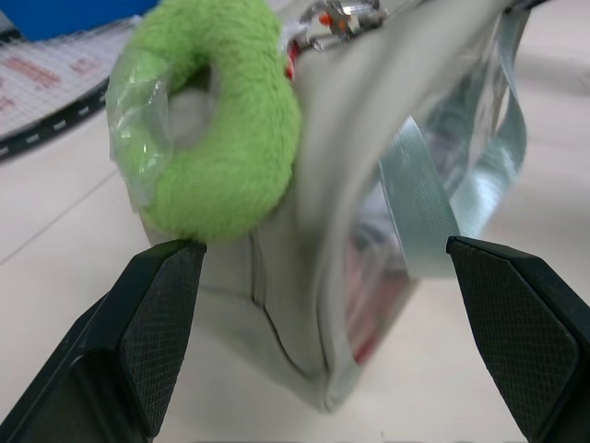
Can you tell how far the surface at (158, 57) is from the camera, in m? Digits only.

0.098

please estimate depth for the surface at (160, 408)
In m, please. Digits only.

0.070

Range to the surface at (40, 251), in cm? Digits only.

27.2

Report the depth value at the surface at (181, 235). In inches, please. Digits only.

3.9

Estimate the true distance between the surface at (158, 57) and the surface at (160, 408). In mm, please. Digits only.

87

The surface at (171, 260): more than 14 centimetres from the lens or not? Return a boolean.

False

